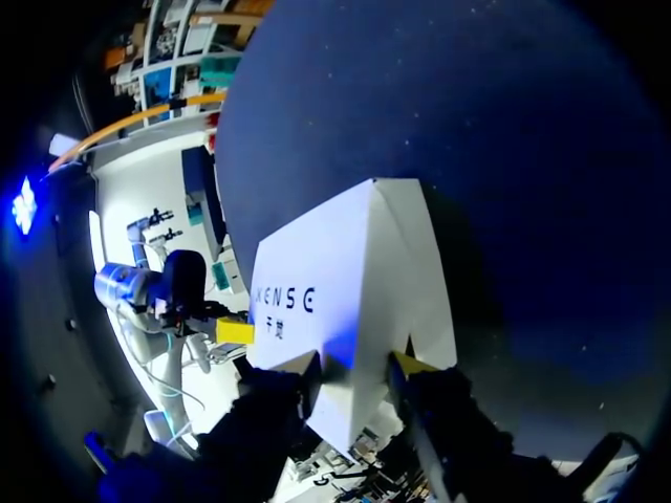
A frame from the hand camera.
### Judging from the image, how far is the spot at pixel (379, 359) from the spot at pixel (468, 221) in m?
0.090 m

### Give me the range from the camera to the spot at pixel (522, 221). Answer in m.
0.086 m

### Depth reading at the box at (347, 284) in m?
0.103 m

### I'd like the distance from the camera to the spot at pixel (489, 365). Answer in m.
0.125 m

### How far do you reckon the spot at pixel (522, 221) is from the box at (347, 284) in m?
0.097 m

